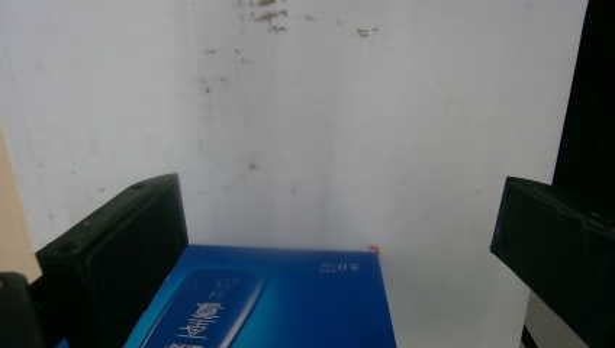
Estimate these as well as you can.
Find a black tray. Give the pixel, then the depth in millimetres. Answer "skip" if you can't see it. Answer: skip
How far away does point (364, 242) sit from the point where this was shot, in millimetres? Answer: About 296 millimeters.
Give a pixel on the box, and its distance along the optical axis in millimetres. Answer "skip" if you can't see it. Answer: (290, 305), 223 millimeters
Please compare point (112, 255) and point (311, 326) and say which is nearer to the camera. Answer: Point (112, 255).
